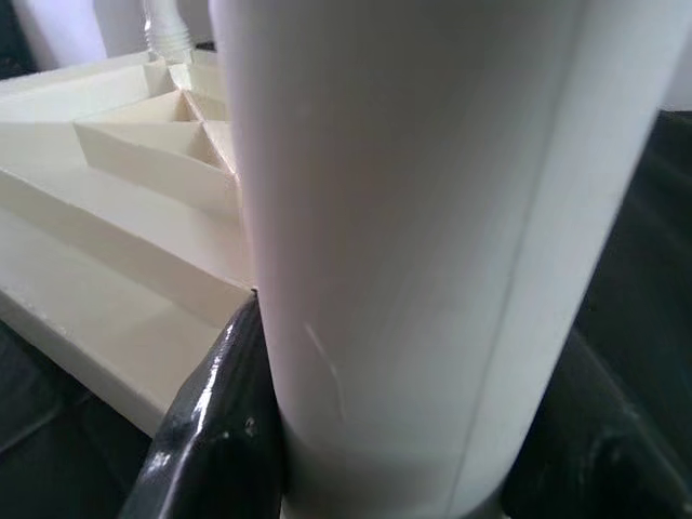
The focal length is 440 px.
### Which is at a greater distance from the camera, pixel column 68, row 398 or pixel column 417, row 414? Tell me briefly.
Pixel column 68, row 398 is farther.

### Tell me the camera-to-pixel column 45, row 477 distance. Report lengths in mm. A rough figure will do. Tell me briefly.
Depth: 146mm.

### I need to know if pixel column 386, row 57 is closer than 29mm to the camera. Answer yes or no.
no

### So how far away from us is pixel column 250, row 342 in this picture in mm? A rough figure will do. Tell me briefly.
65mm or so.

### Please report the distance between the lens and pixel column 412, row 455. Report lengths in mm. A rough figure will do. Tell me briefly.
Somewhere near 55mm.

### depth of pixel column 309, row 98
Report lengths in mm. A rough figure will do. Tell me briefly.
48mm or so.

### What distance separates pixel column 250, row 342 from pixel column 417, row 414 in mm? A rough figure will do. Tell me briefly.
approx 27mm

